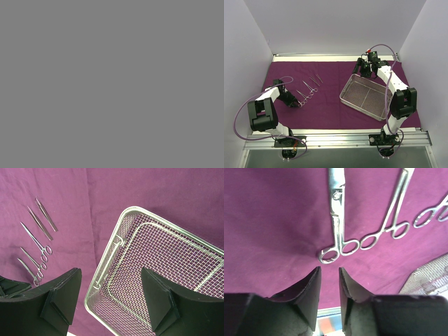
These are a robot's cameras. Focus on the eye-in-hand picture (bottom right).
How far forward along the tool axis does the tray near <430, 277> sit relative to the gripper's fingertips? Roughly 9.2 cm.
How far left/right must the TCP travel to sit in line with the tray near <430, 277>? Right by 24.3 cm.
